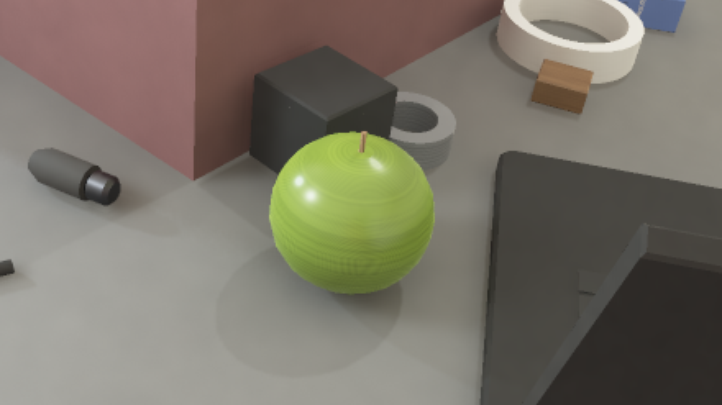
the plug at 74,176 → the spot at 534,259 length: 23.0 centimeters
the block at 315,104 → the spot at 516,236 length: 12.1 centimeters
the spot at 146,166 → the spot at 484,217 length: 18.2 centimeters
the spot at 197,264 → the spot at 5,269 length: 8.6 centimeters
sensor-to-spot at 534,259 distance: 49.8 centimeters
